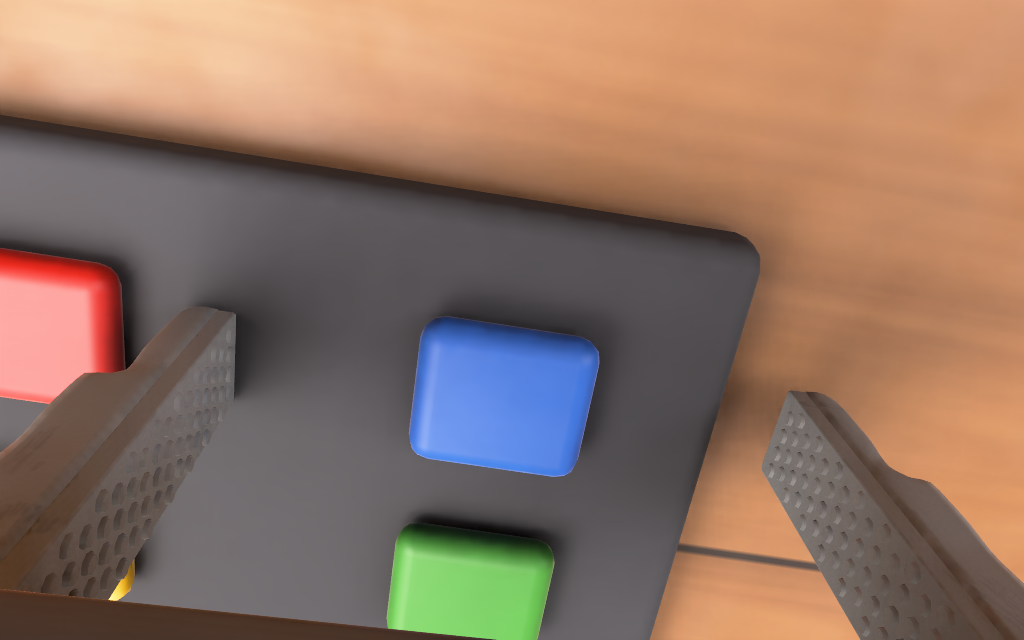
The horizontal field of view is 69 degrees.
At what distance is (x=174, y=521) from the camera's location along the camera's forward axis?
0.162 meters

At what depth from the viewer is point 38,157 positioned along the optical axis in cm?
13.3

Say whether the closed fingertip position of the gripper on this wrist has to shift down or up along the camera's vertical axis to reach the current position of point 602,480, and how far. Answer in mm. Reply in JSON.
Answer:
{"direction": "down", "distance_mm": 18}

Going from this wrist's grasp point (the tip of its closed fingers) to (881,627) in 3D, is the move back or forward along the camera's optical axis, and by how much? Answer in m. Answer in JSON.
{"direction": "back", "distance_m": 0.040}

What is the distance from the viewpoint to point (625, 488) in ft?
0.514

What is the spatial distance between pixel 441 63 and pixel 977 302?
12.0 centimetres

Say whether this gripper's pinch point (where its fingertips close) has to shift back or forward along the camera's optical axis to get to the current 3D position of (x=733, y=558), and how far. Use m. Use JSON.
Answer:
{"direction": "forward", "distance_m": 0.030}

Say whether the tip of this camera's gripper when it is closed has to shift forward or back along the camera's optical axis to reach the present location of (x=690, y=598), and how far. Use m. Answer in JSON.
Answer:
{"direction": "forward", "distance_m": 0.035}

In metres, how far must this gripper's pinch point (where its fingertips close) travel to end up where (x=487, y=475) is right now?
0.019

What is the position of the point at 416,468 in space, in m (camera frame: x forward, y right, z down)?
(0.156, -0.020, 0.031)

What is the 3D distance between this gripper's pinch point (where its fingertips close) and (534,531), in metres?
0.032

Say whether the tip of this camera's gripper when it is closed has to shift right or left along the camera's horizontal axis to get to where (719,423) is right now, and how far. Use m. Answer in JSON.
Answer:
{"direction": "right", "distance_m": 0.046}

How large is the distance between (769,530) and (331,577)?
0.103m

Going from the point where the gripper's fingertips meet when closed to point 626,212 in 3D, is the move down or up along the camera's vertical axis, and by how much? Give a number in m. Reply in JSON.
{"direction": "up", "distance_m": 0.037}

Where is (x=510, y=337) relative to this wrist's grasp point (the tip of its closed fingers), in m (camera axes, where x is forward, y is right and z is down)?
(-0.016, -0.001, -0.012)

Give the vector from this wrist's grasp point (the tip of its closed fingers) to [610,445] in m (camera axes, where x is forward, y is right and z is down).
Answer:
(0.001, 0.020, 0.011)

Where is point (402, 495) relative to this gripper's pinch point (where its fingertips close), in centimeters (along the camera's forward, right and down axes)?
(0.6, -2.4, 2.2)

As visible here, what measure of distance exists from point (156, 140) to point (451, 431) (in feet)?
0.256

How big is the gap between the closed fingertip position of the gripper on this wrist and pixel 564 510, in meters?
0.029

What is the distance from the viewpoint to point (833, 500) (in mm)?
131
